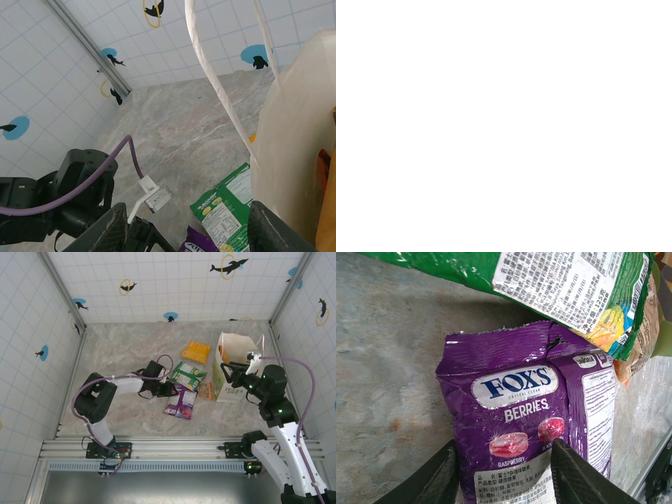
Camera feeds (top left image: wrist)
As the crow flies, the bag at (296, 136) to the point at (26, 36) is 85.1 cm.
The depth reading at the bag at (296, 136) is 20.9 cm.
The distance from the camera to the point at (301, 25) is 54.4 cm.
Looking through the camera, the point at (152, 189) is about 39.2 cm away.
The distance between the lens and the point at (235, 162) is 48.6 cm.
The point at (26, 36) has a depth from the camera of 79.4 cm.
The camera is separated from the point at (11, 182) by 34.5 cm.
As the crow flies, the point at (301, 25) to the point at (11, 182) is 62.3 cm.
